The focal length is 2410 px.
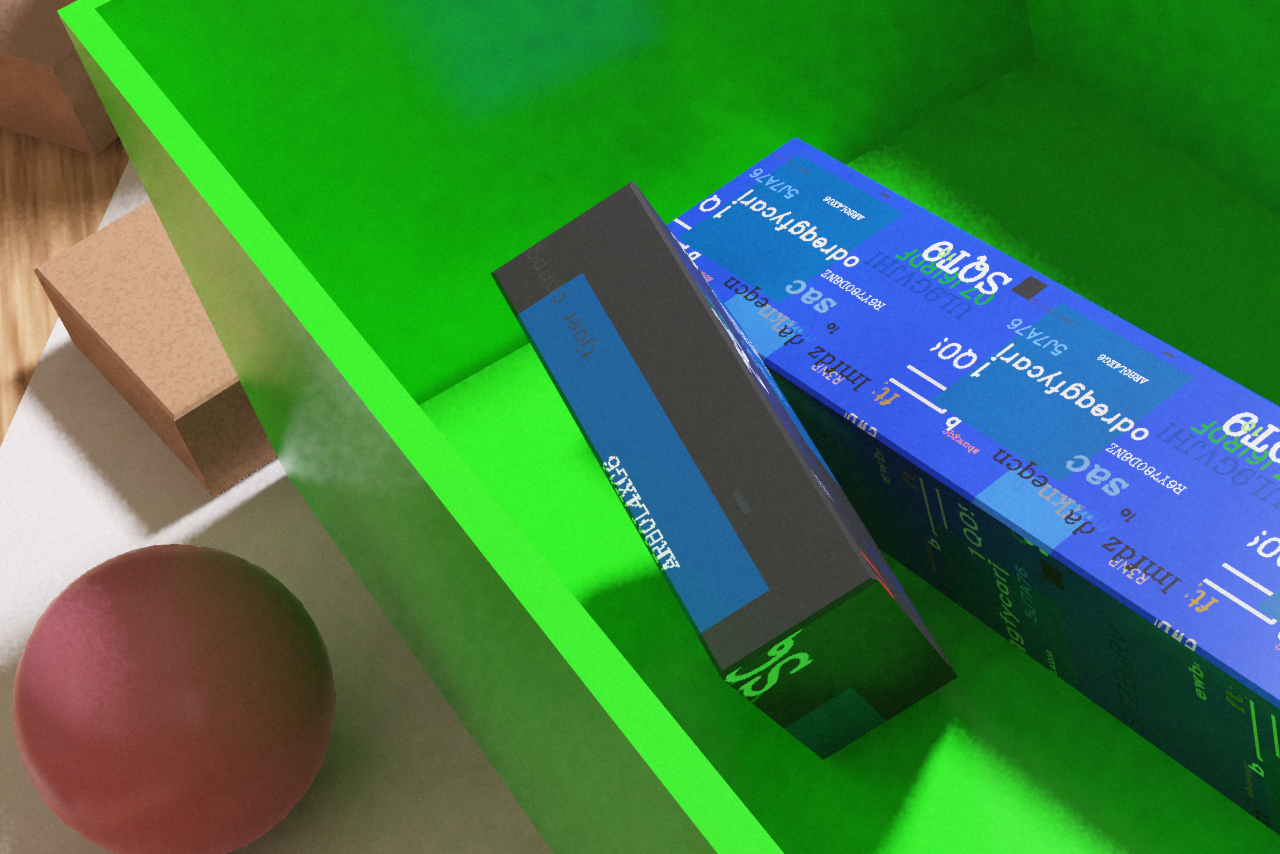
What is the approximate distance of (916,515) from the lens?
0.426 metres

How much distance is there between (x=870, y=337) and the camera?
0.439m

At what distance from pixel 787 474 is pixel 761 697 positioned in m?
0.036

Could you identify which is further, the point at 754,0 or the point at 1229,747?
the point at 754,0

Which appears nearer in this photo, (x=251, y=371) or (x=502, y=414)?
(x=251, y=371)

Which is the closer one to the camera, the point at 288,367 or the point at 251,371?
the point at 288,367

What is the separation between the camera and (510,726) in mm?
379

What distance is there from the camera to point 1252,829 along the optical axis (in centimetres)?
38.5

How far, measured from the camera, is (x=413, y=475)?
326 millimetres

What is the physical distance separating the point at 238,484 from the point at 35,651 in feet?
0.344

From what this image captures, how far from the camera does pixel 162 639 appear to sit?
407mm

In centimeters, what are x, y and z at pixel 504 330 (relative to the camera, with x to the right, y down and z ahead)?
(-2.9, -2.1, 51.6)

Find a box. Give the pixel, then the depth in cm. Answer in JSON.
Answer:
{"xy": [721, 477], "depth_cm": 36.4}

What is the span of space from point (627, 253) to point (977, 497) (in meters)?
0.074

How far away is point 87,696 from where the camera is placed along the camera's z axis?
0.405 m

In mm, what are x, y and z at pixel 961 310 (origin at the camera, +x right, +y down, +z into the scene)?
(59, -21, 438)

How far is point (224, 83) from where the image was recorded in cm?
45.4

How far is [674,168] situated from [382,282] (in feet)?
0.226
